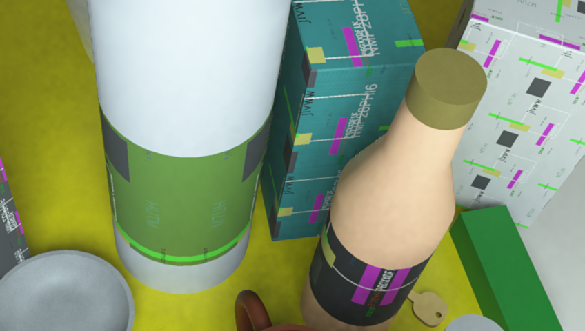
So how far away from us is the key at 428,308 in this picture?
approx. 517 mm
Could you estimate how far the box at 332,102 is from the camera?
approx. 413 mm
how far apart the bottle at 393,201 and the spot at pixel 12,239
approx. 227 mm
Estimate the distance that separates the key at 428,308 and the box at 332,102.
approx. 176 mm
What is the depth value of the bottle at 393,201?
approx. 369 mm
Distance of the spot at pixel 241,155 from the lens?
approx. 394 mm
